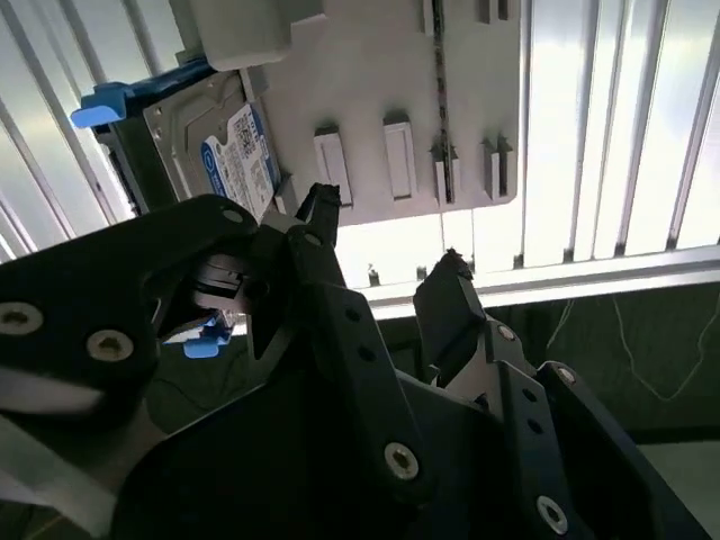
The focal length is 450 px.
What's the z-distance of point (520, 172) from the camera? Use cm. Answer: 32.5
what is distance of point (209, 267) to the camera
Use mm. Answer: 98
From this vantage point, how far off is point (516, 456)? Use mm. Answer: 74
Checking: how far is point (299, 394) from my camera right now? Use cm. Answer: 7.7
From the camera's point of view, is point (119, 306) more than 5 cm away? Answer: Yes.
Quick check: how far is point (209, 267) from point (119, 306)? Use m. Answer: 0.030
